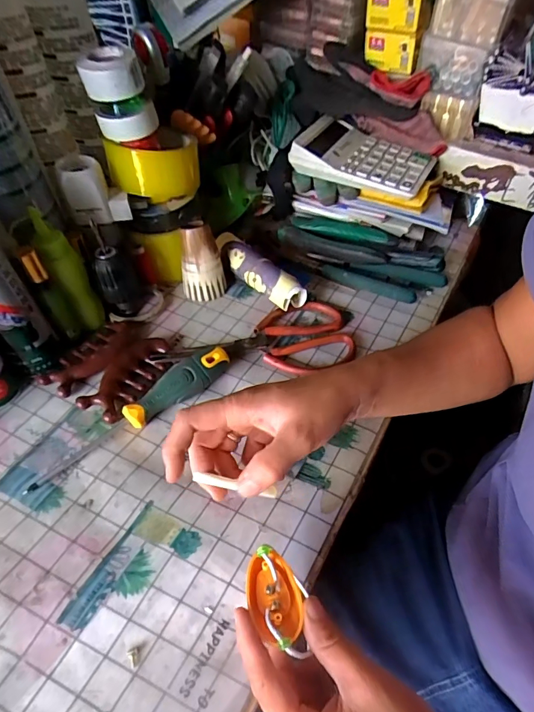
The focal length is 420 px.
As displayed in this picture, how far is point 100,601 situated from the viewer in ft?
0.918

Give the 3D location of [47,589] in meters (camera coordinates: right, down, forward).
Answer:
(-0.154, 0.169, 0.288)

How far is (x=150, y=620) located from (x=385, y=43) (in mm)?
663

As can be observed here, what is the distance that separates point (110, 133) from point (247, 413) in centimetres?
32.4

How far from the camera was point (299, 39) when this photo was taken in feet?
2.041

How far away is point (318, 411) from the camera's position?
27.6 cm

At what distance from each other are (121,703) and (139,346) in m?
0.304

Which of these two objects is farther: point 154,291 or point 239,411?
point 154,291

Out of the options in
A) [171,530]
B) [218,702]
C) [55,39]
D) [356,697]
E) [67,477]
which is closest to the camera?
[356,697]

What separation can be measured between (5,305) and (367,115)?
0.478m

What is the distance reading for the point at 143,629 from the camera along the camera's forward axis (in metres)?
0.267

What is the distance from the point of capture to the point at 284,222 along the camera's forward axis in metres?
0.562

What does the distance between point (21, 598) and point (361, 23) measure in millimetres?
704

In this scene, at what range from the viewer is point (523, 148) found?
0.539 meters

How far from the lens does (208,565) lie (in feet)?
0.958

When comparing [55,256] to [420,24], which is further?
[420,24]

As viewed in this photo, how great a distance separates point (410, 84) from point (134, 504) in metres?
0.560

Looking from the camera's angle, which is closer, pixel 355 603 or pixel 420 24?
pixel 355 603

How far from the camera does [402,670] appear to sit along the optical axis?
0.347 m

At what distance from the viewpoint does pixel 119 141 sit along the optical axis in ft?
1.508

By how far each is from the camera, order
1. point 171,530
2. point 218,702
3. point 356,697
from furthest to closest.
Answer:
point 171,530 → point 218,702 → point 356,697

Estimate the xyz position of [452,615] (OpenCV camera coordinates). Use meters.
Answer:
(0.179, 0.252, 0.347)

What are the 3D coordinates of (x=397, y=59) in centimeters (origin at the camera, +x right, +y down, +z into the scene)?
(16.4, -34.7, 56.5)
